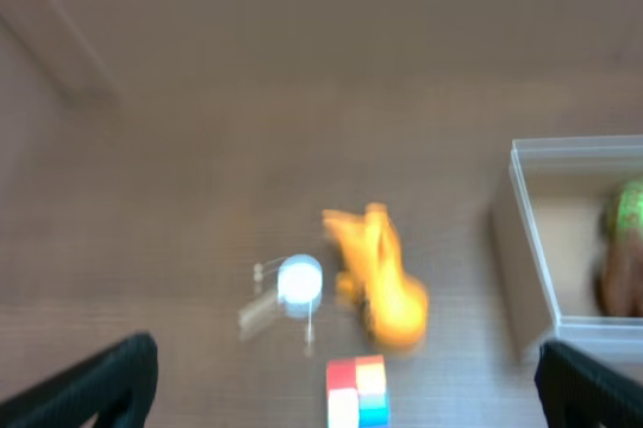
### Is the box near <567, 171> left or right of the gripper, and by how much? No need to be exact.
Right by 9 in

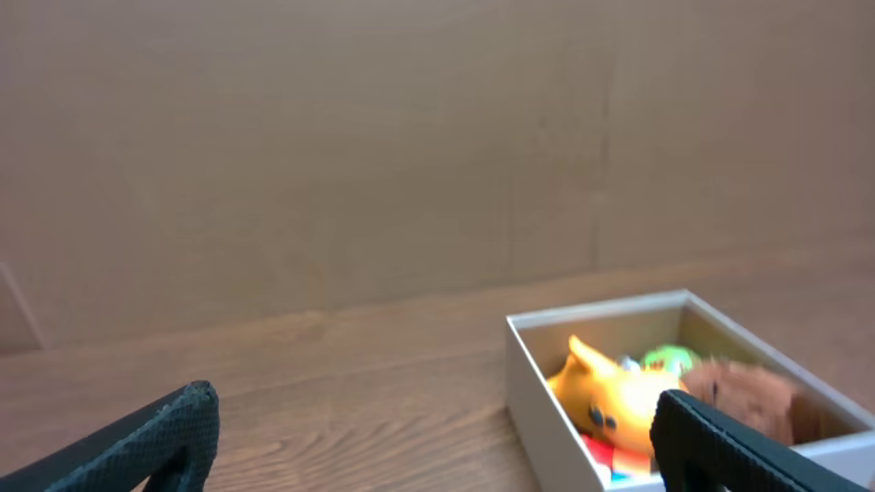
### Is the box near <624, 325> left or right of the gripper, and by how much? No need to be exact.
Right by 7 in

